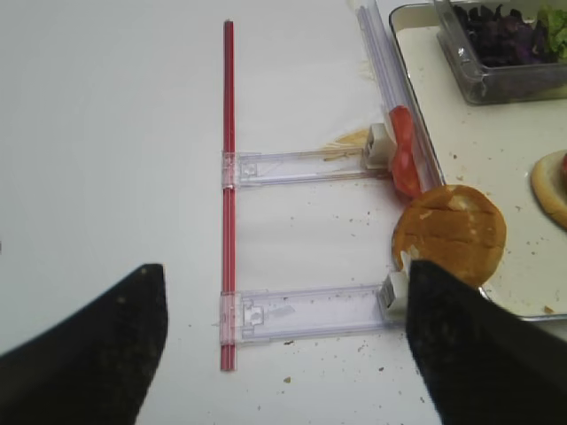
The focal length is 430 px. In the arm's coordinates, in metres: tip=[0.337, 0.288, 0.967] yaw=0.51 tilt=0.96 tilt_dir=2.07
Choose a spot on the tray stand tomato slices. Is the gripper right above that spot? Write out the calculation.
Tray stand tomato slices: pixel (403, 159)
Where the gripper would land: (279, 405)
Offset right in the picture: about 0.102 m
Offset up in the picture: about 0.174 m
Picture right, in the arm's axes = (cos(yaw), sin(yaw)) = (cos(0.51), sin(0.51)) = (0.873, 0.488)
Picture up, in the arm's axes = (-sin(yaw), cos(yaw)) = (-0.488, 0.873)
Move = offset right * picture right + offset up * picture up = 0.102 * (0.873, 0.488) + 0.174 * (-0.488, 0.873) = (0.004, 0.202) m
New position = tip + move = (0.337, 0.288) + (0.004, 0.202) = (0.341, 0.490) m
Length of the move = sqrt(0.004^2 + 0.202^2) = 0.202 m
Lined up (within 0.02 m)? 0.202 >= 0.02, so no
